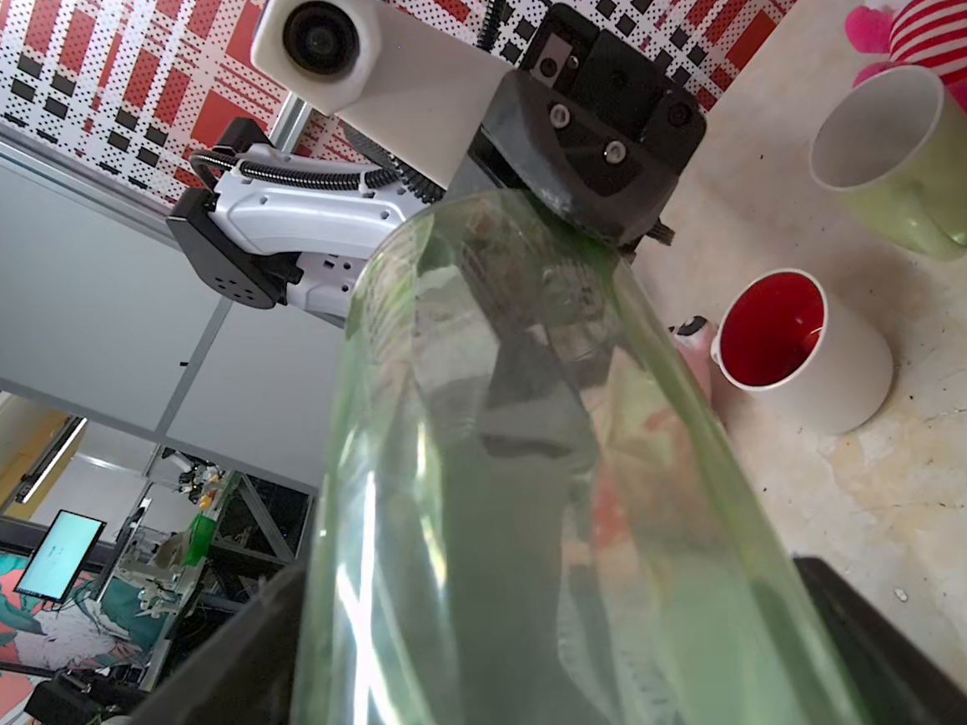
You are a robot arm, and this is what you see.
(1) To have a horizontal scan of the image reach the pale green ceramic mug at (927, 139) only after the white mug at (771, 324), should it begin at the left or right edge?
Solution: left
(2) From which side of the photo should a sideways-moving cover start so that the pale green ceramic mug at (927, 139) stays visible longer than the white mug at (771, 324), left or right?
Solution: left
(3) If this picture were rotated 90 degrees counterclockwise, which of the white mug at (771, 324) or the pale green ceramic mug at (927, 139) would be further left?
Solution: the pale green ceramic mug
